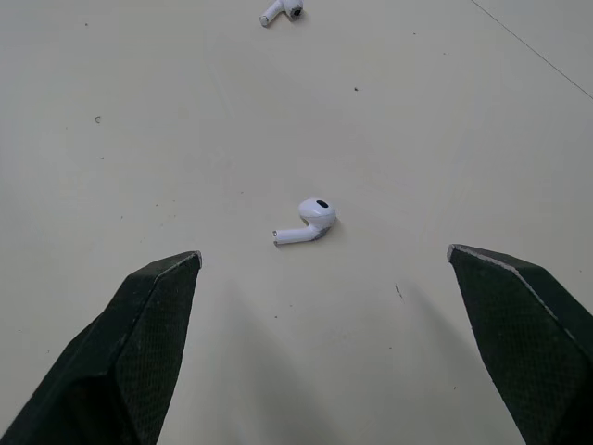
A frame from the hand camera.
Q: Which would the camera see as farther away: the surface at x=304, y=254 or the surface at x=495, y=303?
A: The surface at x=304, y=254.
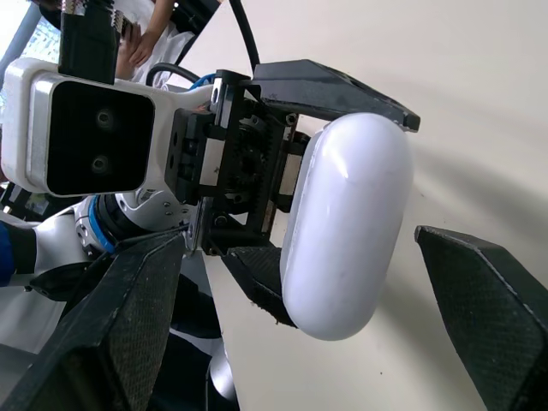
Q: Which would the camera see as farther away: the surface at x=241, y=20 or the surface at x=336, y=180?
A: The surface at x=241, y=20.
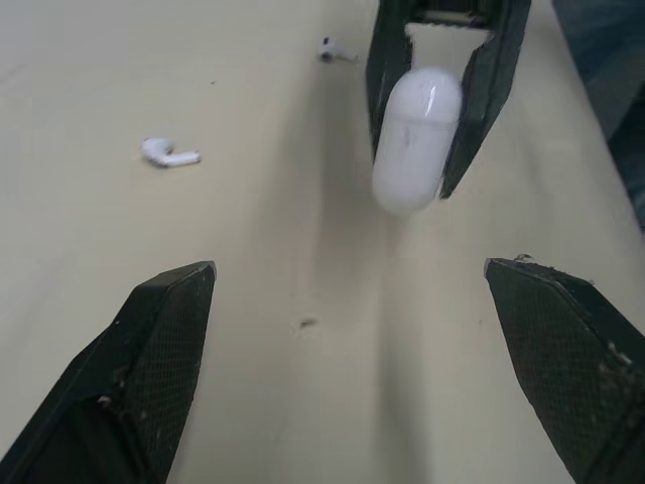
Q: Which would the camera see as farther away: the surface at x=267, y=204 or the surface at x=504, y=73?
A: The surface at x=267, y=204.
